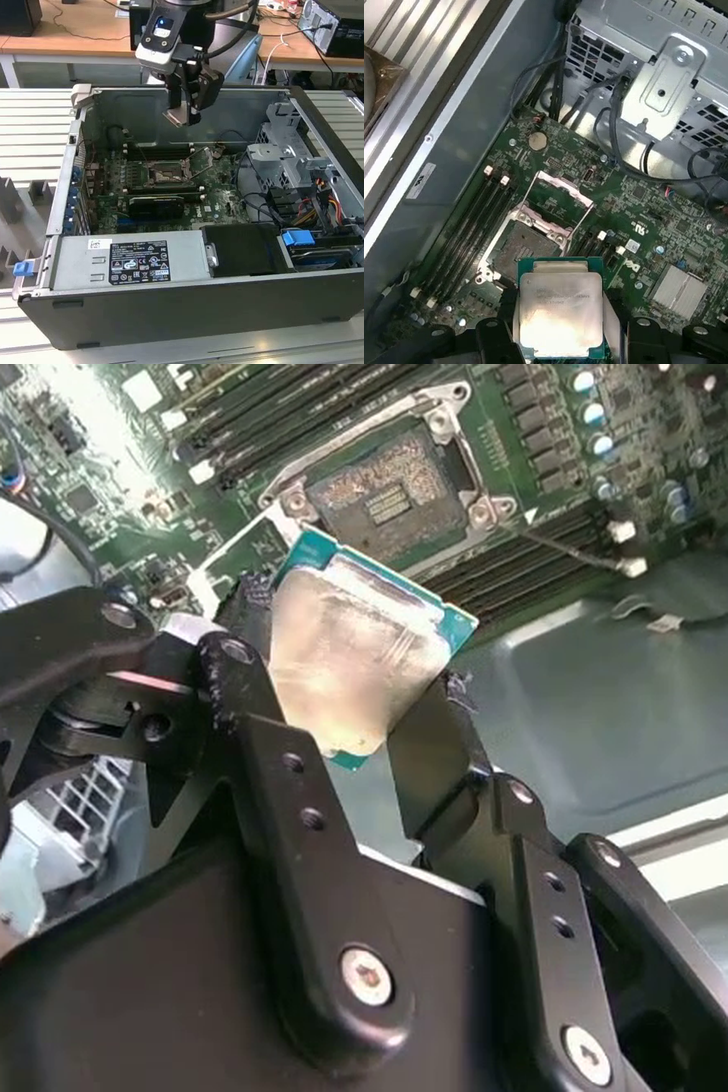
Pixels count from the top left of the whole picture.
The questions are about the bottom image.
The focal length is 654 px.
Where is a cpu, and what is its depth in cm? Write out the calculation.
Location: (356, 658)
Opposite edges: (270, 612), (418, 696)
Apparent size = √((418 - 270)² + (696 - 612)²) = 170 px
Real size ≈ 3.9 cm
Distance = focal length · real size / apparent size = 654 · 3.9 / 170 = 15.0 cm
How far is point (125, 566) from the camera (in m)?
0.318
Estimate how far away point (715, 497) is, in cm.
29.3
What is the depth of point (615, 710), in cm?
26.5
